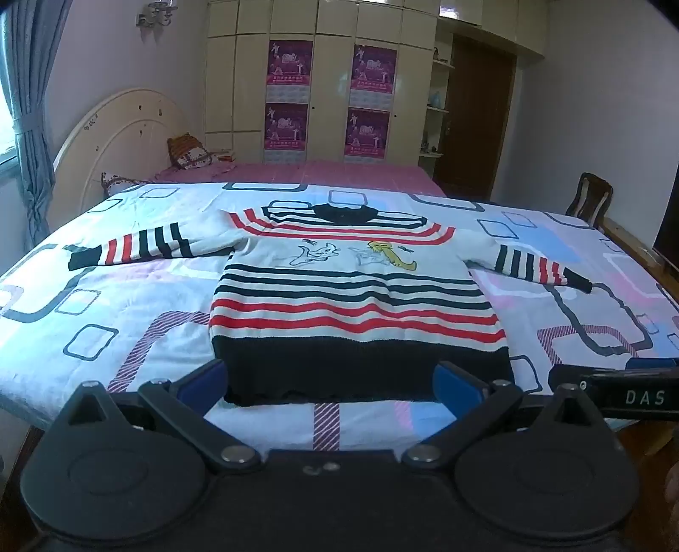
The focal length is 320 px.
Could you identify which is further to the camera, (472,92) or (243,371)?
(472,92)

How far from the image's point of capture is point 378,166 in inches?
87.51

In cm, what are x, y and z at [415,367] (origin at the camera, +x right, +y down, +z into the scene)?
(9.2, 8.9, 34.0)

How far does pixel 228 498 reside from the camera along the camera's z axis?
0.046 meters

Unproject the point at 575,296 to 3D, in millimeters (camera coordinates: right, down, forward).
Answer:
(493, 18, 508)

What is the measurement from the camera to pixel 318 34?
204.9cm

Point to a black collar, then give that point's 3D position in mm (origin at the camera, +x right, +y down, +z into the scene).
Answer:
(346,212), at (29, -175, 724)

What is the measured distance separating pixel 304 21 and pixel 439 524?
3015 millimetres

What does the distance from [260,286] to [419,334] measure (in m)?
0.230

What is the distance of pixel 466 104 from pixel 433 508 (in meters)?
3.655

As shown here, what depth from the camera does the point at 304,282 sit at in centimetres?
46.9

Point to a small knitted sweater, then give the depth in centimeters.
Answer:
(352, 293), 45.1 centimeters

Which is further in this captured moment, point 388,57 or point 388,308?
point 388,57

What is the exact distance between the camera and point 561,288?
53.1cm

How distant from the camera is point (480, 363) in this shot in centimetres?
34.8

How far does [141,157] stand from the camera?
1466 mm

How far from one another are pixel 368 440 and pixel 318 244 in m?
0.389

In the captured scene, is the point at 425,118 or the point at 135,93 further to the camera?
the point at 425,118

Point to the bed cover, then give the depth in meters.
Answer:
(127, 306), 0.380 meters

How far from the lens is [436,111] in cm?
274.1
